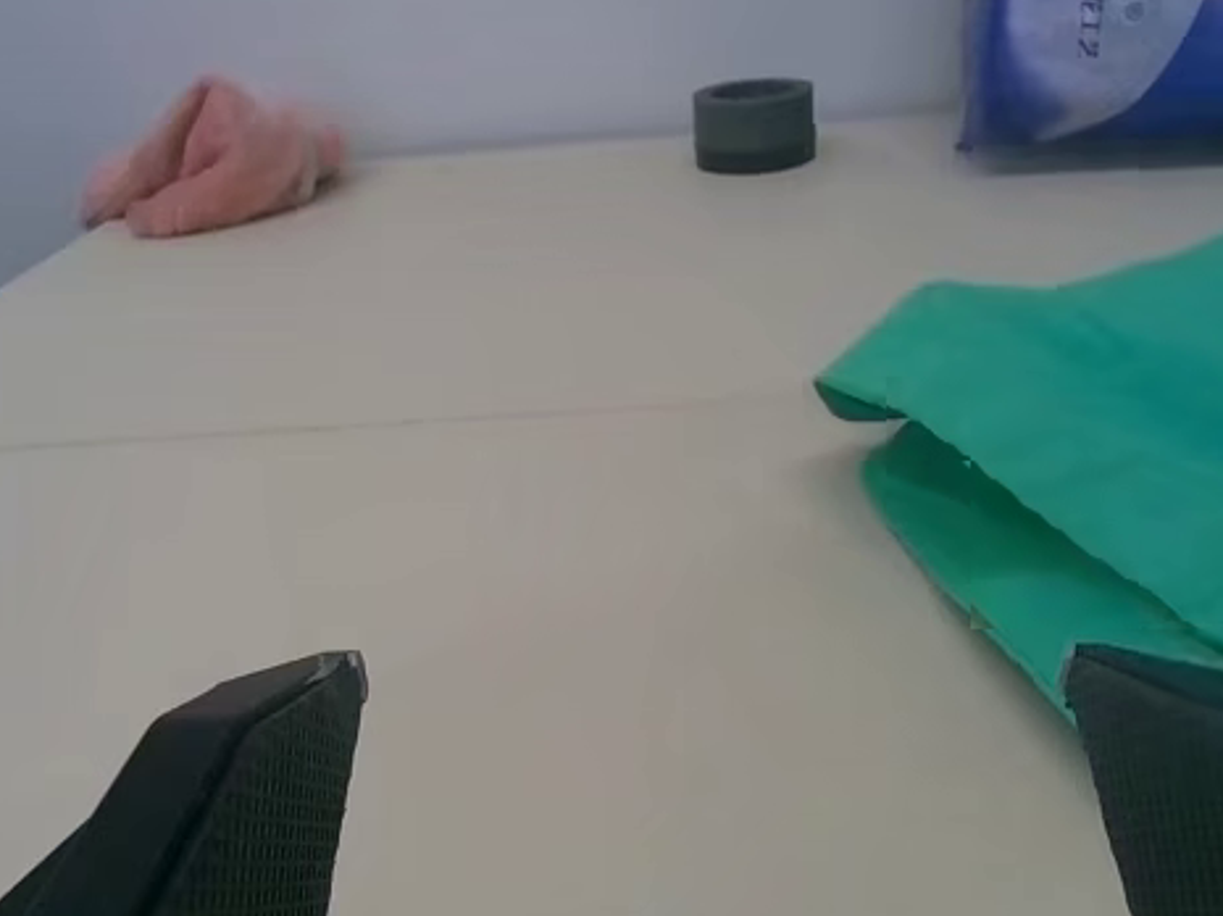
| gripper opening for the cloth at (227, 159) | 78 millimeters |
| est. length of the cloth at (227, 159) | 140 millimeters |
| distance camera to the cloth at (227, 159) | 543 millimeters |
